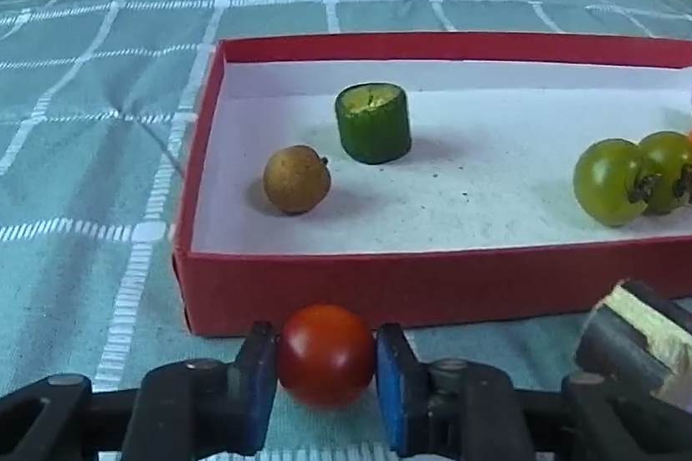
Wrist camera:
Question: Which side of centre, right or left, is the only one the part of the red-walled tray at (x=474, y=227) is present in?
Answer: right

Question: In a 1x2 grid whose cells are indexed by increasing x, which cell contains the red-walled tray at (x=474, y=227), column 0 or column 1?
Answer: column 1

